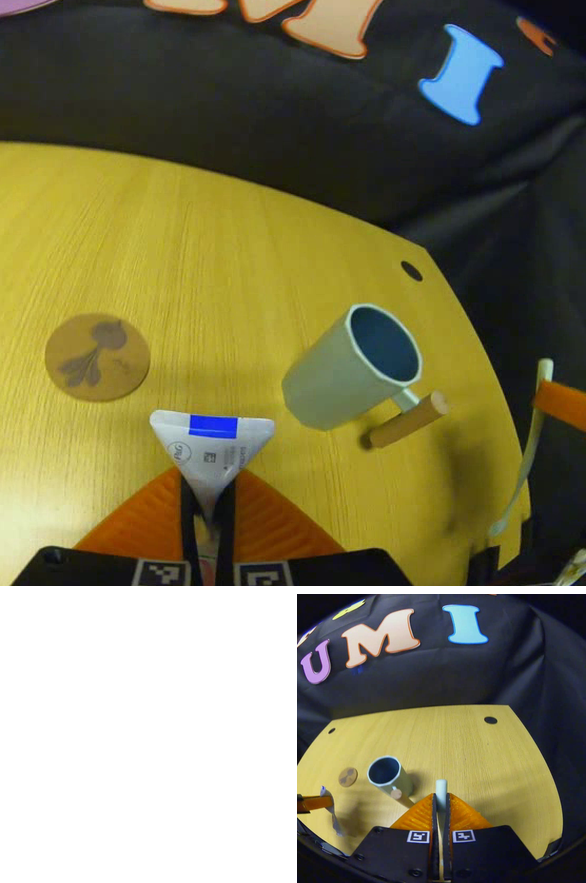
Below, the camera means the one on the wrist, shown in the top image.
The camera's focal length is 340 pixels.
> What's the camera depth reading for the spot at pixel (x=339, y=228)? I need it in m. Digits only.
0.592
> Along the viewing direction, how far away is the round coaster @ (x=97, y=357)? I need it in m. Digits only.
0.210
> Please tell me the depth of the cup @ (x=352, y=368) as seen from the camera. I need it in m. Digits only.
0.216
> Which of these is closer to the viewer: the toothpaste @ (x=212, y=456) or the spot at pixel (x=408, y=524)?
toothpaste @ (x=212, y=456)
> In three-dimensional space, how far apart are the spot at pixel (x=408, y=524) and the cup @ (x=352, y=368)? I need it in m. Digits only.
0.193
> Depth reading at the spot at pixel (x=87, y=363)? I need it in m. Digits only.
0.203
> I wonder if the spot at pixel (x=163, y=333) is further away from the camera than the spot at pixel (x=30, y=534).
Yes
